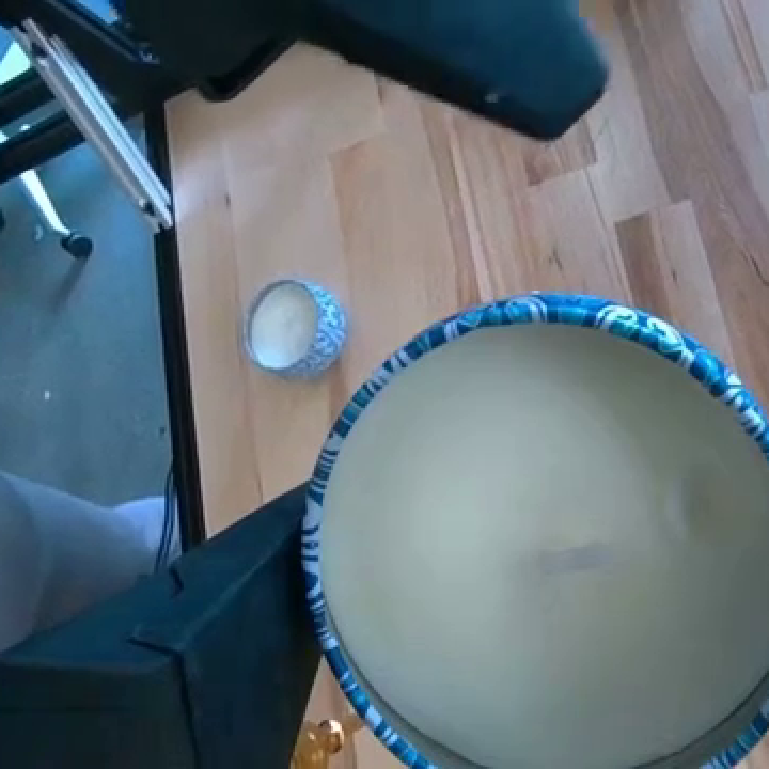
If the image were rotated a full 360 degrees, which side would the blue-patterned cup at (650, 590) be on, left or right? right
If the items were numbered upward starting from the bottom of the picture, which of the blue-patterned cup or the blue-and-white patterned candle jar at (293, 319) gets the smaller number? the blue-patterned cup
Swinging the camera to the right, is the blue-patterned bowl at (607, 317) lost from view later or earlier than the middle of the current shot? later
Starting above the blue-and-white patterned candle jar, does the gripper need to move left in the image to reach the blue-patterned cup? no
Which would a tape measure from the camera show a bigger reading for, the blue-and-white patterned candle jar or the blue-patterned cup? the blue-and-white patterned candle jar
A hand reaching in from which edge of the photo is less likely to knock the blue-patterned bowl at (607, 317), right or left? left
